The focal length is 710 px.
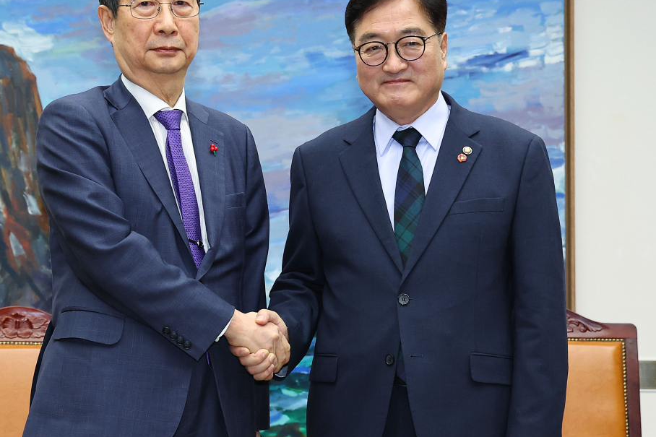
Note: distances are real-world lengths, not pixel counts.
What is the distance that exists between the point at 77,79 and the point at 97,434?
1633mm

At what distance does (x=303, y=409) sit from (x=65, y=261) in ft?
4.61

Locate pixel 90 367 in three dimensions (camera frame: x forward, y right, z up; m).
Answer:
(1.35, -0.46, -0.29)

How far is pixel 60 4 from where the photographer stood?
8.43 feet

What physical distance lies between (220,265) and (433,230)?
1.53 ft

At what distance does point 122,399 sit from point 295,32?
1.73 meters

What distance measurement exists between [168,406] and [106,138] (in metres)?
0.57

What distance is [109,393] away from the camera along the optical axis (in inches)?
53.0

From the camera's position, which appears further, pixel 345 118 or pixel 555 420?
pixel 345 118

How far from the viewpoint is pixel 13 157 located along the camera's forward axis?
251 cm

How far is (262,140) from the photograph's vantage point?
2.68m

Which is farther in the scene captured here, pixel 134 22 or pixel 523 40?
pixel 523 40

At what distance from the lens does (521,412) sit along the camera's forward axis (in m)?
1.49

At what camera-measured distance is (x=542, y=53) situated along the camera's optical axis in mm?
2792

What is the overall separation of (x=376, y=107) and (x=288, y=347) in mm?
621

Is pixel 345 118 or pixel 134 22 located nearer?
pixel 134 22

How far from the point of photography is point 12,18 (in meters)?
2.54

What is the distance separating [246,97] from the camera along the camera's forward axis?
266cm

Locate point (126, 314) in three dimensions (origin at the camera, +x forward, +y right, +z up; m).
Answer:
(1.41, -0.41, -0.19)

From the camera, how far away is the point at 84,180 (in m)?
1.41

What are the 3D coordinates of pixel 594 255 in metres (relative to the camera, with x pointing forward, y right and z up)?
(2.82, 1.02, -0.14)
